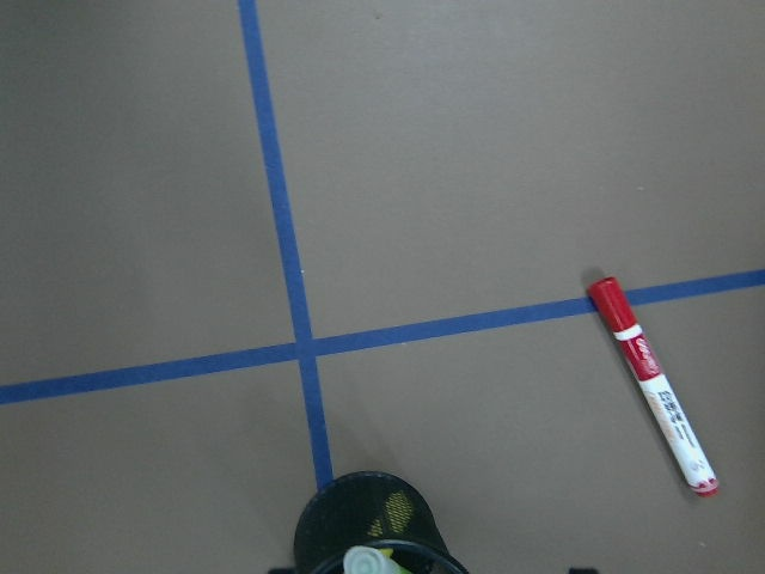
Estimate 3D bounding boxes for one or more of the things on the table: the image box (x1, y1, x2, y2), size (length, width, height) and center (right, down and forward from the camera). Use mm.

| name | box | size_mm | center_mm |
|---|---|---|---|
| red and white marker | [588, 277, 718, 496] | [143, 16, 15] | [161, 60, 331] |

